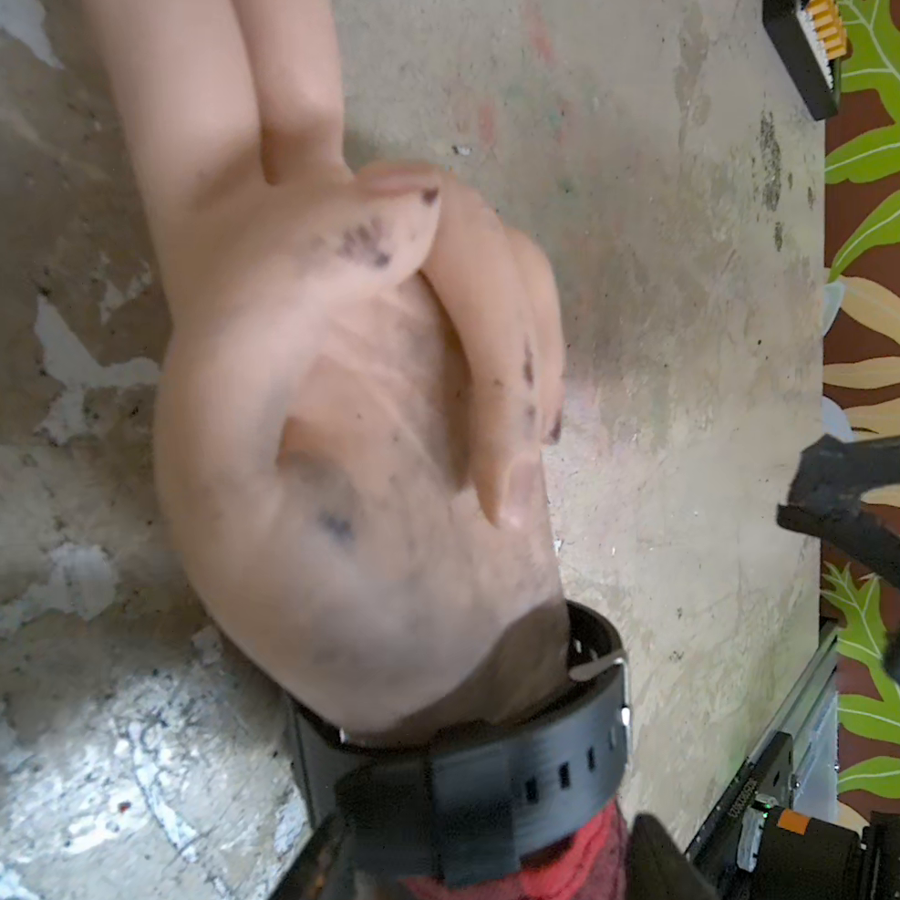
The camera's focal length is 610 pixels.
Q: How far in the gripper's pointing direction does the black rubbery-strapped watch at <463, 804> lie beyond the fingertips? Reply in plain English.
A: Depth-wise, along the approach, the black rubbery-strapped watch at <463, 804> lies in front of the fingers by 0.8 centimetres.
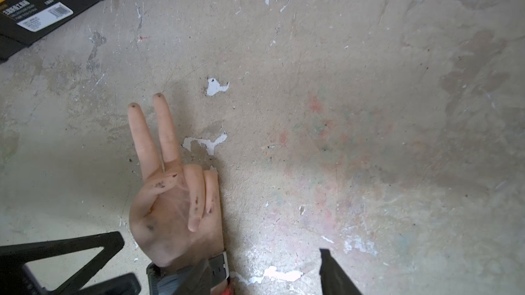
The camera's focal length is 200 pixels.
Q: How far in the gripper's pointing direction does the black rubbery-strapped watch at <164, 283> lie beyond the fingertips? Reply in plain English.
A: Depth-wise, along the approach, the black rubbery-strapped watch at <164, 283> lies in front of the fingers by 4.7 centimetres.
